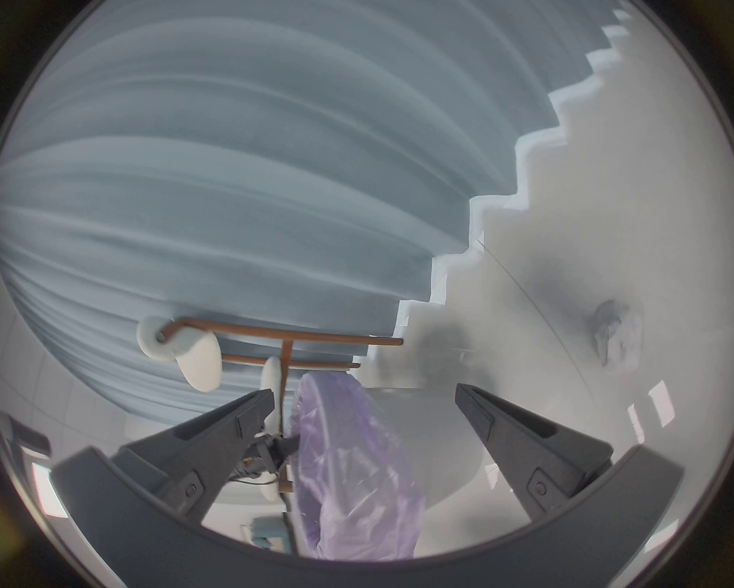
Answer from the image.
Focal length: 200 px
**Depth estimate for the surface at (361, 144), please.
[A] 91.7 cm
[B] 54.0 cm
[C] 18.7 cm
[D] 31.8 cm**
[D]

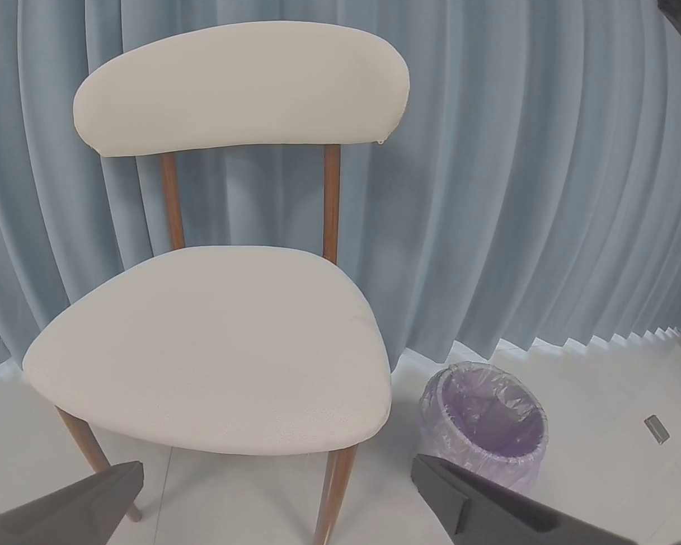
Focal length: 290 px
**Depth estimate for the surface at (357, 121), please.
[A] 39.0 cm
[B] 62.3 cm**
[A]

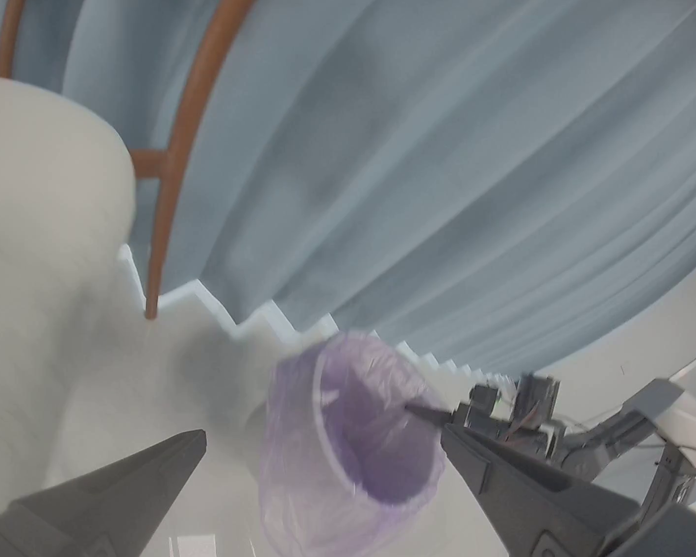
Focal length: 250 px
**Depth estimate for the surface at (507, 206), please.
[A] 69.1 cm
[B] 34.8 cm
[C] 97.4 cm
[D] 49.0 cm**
[D]

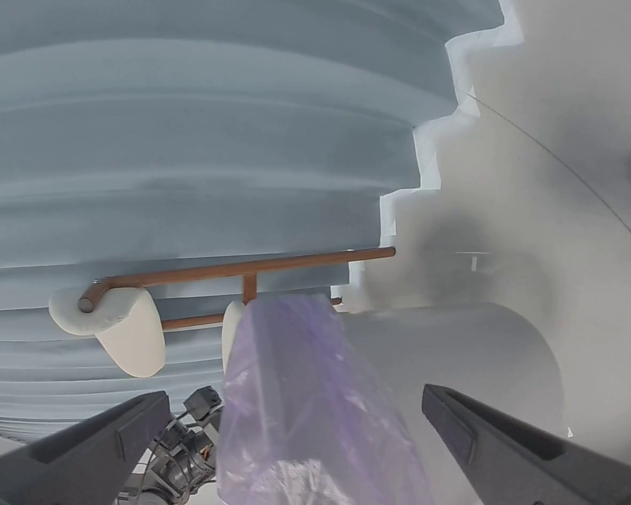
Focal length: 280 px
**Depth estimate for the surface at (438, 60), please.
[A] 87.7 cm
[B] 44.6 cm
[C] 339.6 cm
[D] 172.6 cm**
[B]

